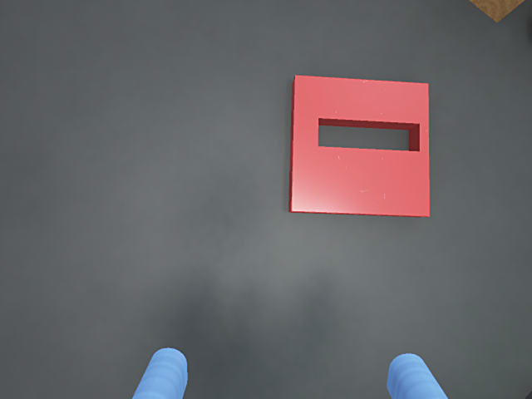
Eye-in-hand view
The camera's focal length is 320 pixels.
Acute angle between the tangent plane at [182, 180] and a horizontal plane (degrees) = 0°
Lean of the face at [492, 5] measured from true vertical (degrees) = 0°
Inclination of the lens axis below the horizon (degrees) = 84°
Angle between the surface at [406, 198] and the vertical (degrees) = 90°
